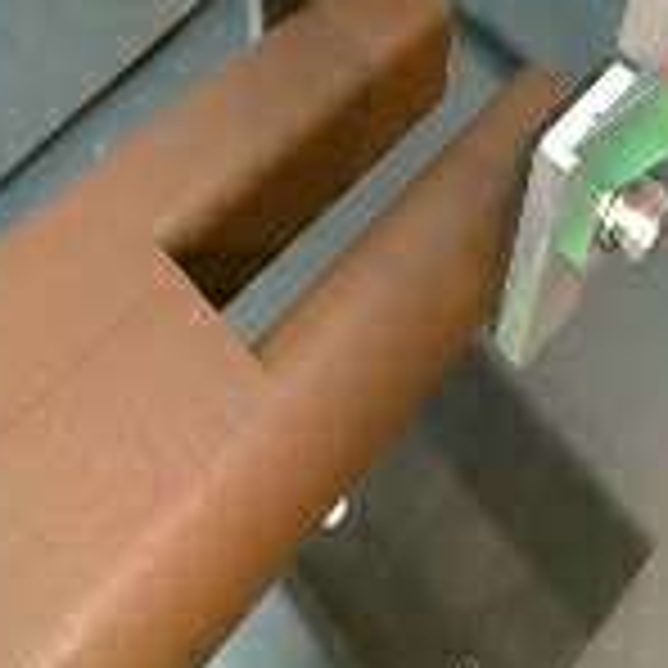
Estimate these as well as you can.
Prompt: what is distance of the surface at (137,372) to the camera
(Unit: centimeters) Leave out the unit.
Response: 10.7

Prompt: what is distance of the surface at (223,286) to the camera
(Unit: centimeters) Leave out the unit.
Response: 13.7

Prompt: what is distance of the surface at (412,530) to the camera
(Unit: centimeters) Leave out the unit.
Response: 29.2

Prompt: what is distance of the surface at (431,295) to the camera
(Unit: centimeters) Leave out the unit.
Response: 12.3

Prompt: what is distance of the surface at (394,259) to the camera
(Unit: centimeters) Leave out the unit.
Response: 12.3

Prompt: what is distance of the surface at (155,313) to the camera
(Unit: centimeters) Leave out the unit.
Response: 11.2

